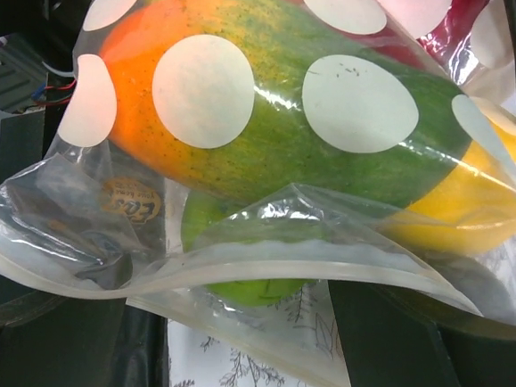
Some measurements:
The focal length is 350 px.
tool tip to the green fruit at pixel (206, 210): 0.045 meters
